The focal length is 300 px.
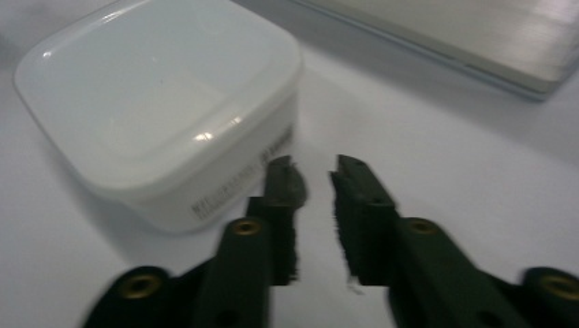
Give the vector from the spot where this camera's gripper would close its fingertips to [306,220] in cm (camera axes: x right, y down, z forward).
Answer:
(0.1, 2.5, 5.3)

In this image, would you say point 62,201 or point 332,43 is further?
point 332,43

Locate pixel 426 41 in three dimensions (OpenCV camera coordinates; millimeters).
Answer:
(101, -90, 217)

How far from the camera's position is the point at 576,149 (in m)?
0.175

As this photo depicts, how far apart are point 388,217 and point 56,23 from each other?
13.87 inches

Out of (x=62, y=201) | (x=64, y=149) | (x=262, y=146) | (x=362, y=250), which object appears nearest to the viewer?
(x=362, y=250)

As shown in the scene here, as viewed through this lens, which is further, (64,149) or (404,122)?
(404,122)

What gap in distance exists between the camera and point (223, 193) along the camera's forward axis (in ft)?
0.507

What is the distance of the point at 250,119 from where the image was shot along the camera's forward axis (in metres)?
0.126

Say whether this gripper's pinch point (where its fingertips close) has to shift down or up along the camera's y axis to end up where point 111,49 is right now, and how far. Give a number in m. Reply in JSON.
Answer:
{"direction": "up", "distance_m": 0.065}

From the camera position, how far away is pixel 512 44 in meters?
0.205

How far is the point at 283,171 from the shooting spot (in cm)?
9.6

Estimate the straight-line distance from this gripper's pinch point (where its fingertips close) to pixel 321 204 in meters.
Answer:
0.060

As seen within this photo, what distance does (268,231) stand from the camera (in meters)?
0.070

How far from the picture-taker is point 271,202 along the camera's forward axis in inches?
3.12

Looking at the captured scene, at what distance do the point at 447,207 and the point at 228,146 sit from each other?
0.123 metres

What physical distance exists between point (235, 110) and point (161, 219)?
0.215 feet

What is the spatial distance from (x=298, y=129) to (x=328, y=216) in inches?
2.52

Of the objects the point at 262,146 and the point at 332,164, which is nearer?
the point at 262,146

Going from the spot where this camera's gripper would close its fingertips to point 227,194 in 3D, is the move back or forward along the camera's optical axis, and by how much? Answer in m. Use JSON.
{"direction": "forward", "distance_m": 0.046}

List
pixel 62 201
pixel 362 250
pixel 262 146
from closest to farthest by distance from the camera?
pixel 362 250 < pixel 262 146 < pixel 62 201

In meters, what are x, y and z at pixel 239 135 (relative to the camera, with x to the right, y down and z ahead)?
(-0.021, -0.012, 0.126)

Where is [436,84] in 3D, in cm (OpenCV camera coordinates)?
(10.5, -5.7, 21.0)

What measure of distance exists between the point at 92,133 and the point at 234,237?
0.308 feet

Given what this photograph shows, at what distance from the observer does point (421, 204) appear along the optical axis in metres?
0.165

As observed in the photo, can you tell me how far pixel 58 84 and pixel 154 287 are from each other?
0.133 metres

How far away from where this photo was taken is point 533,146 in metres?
0.178
